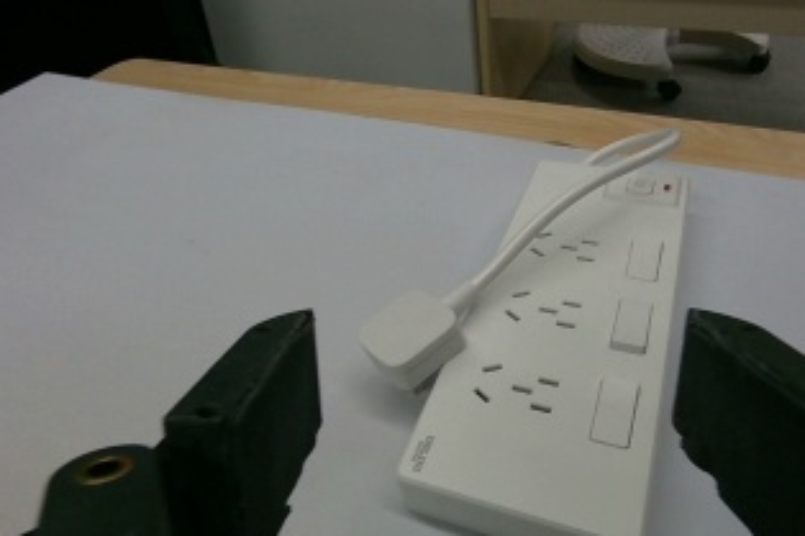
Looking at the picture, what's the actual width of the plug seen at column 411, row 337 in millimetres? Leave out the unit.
37
